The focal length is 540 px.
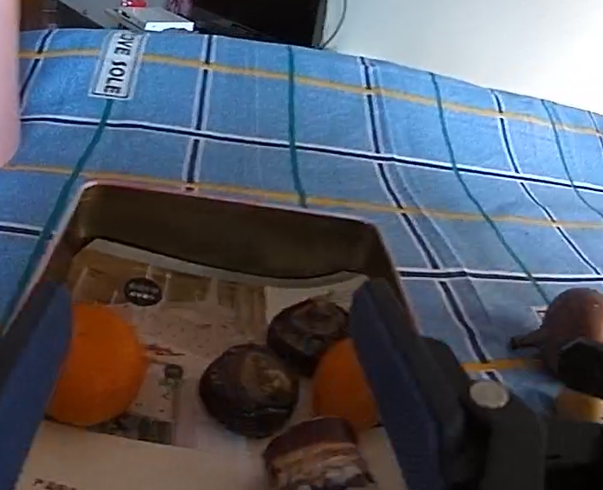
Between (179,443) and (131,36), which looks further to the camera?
(131,36)

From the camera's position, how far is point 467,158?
19.13 inches

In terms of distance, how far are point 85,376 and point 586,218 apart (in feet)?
1.486

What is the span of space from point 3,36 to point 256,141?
8.42 inches

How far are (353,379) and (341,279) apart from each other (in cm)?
9.2

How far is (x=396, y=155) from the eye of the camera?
0.459m

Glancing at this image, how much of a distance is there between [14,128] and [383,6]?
60.67 inches

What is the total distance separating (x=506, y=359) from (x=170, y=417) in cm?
17.6

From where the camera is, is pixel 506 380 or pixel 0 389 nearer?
pixel 0 389

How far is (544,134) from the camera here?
536 millimetres

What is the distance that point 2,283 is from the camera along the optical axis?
22.6cm

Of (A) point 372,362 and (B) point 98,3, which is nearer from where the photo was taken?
(A) point 372,362

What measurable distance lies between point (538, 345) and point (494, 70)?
4.358ft

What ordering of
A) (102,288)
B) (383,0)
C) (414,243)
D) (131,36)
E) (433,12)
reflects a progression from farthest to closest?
(383,0), (433,12), (131,36), (414,243), (102,288)

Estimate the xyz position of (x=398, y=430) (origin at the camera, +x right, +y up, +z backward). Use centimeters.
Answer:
(1.9, -3.5, -9.6)

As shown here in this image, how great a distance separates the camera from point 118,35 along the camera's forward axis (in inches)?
17.20

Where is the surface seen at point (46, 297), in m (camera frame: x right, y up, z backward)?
(-0.053, -0.013, -0.102)

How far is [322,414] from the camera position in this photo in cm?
20.0

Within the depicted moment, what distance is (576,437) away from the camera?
0.264 feet

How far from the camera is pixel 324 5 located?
1602 mm

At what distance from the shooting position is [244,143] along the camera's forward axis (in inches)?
16.42

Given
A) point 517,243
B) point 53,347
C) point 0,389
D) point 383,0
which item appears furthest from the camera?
point 383,0

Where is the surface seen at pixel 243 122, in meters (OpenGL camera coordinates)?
(-0.048, 0.102, -0.432)
